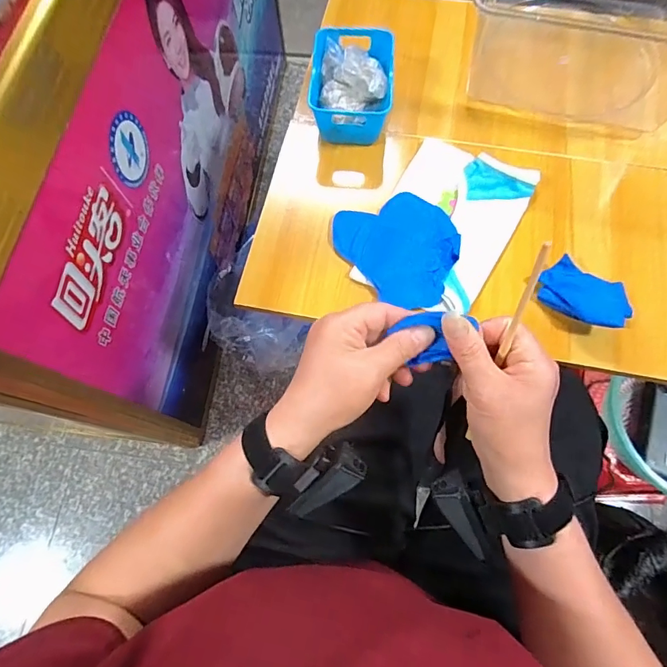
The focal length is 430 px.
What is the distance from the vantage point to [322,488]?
1.130ft

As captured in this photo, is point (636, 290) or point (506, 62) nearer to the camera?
point (636, 290)

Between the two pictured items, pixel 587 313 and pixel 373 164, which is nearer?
pixel 587 313

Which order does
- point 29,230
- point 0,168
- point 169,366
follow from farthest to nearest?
1. point 169,366
2. point 29,230
3. point 0,168

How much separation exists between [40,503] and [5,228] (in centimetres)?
74.7

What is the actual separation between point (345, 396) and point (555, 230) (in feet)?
1.280

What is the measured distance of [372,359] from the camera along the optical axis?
1.025ft

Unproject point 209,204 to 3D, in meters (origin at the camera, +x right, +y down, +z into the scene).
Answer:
(-0.235, -0.244, 0.817)

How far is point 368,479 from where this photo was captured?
1.512 ft

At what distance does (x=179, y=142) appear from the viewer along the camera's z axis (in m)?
0.670

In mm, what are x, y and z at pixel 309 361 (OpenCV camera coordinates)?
(-18, 21, 321)

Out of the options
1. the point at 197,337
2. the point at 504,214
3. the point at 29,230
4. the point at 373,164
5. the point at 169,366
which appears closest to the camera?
the point at 29,230

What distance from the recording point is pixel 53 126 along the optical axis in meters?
0.404

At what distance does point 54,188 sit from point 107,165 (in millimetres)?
106

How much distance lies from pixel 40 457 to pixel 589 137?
3.742 ft

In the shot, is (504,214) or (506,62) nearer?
(504,214)

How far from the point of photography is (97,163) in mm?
489

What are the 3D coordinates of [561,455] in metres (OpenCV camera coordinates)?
(0.244, 0.130, 0.460)

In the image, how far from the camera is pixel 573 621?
0.296 metres

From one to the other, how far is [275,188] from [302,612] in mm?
474

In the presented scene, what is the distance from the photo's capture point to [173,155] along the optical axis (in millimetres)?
658

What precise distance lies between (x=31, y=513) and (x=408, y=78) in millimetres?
1057

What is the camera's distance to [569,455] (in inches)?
17.97
